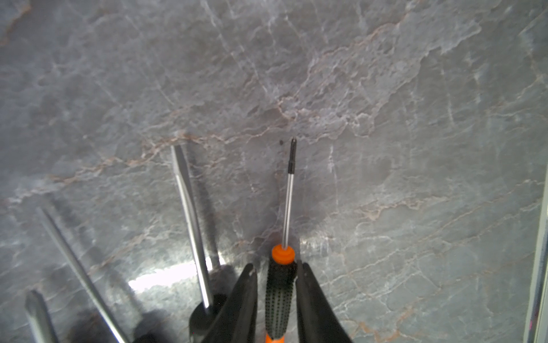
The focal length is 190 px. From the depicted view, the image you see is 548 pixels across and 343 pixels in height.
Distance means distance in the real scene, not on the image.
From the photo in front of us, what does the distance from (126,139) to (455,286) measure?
0.638ft

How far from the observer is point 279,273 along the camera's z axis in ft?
0.294

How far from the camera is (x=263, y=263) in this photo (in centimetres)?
10.1

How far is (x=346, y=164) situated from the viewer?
0.306 feet

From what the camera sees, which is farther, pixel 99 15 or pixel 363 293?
pixel 363 293

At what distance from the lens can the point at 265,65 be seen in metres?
0.080

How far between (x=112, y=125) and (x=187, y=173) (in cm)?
3.4

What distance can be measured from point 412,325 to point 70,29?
221mm

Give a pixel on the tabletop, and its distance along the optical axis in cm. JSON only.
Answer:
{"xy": [385, 148], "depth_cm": 9.3}

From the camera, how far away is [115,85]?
7.6 centimetres

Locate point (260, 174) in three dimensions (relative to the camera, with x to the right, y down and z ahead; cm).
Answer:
(-0.7, 0.3, 9.0)

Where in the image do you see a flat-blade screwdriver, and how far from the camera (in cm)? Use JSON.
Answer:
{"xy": [189, 214], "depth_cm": 8.8}

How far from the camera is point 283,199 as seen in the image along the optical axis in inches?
3.70

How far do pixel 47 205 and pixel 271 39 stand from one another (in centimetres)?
11.7

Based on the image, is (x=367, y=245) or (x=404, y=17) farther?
(x=367, y=245)

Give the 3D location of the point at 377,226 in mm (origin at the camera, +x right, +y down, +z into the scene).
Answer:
(55, 29, 103)

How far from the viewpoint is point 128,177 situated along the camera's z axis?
84 millimetres

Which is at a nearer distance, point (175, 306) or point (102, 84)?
point (102, 84)

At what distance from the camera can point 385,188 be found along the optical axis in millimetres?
98
